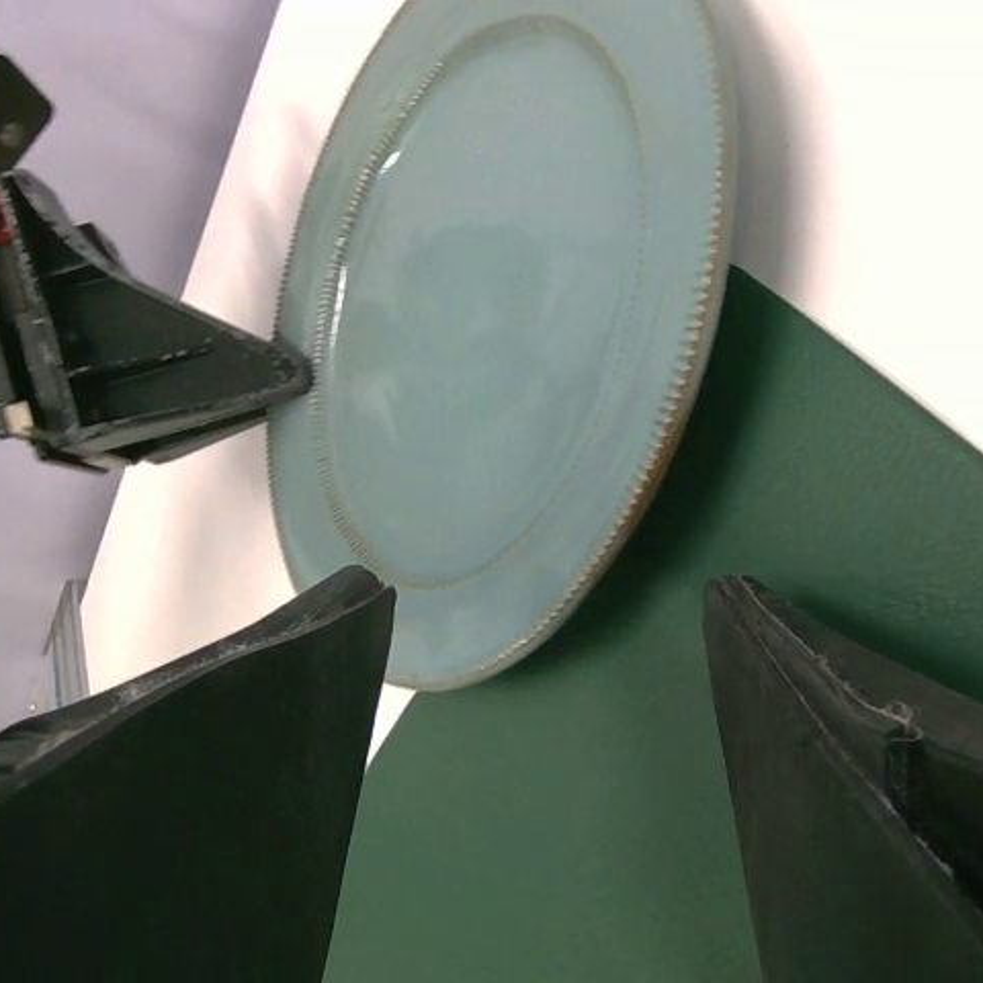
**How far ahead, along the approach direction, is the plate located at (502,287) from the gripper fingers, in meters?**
It's 0.110 m.

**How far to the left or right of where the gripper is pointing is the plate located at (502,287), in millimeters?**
Best guess: 14 mm to the left.

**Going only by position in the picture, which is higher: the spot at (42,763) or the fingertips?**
In the picture, the fingertips appear higher than the spot at (42,763).

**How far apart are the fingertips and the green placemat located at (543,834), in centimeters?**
About 8.1 cm.

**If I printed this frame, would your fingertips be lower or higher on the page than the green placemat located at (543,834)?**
The fingertips are higher in the frame.

